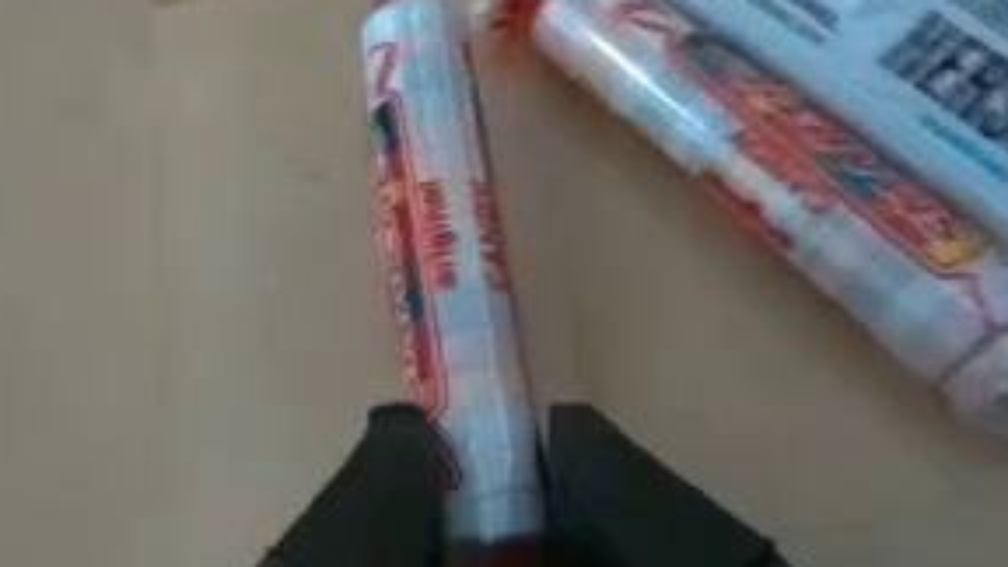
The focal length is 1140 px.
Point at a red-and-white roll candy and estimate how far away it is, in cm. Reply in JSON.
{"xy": [432, 222], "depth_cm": 11.3}
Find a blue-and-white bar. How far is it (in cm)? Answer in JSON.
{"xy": [967, 78], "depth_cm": 11.3}
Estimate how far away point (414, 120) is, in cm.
11.8
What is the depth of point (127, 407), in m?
0.12
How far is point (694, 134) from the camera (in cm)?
11.6
